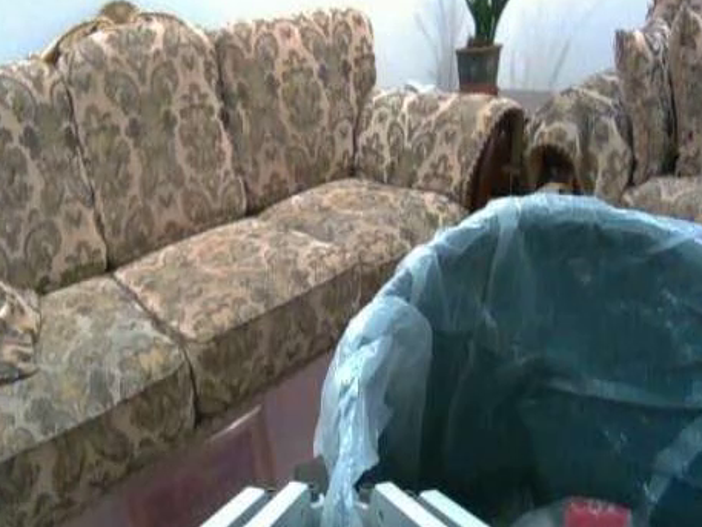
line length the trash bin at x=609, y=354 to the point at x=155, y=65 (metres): 1.66
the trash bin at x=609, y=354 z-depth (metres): 0.26
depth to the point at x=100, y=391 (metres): 1.02
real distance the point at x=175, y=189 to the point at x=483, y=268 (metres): 1.57
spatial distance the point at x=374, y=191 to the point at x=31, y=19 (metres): 1.24
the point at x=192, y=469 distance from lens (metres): 0.72
